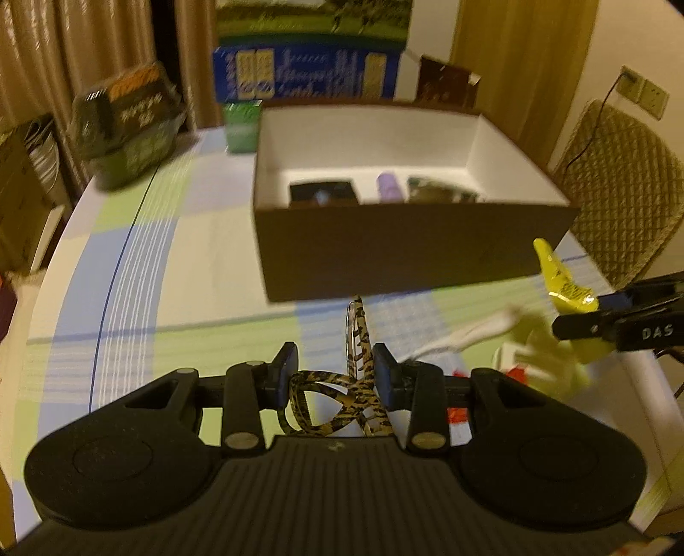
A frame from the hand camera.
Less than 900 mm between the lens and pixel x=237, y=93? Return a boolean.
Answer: true
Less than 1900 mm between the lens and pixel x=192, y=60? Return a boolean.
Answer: true
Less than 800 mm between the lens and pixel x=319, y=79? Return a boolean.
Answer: true
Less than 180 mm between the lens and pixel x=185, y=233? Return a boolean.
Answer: false
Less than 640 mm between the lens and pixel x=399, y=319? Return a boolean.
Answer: true
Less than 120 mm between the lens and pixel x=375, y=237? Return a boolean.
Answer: false
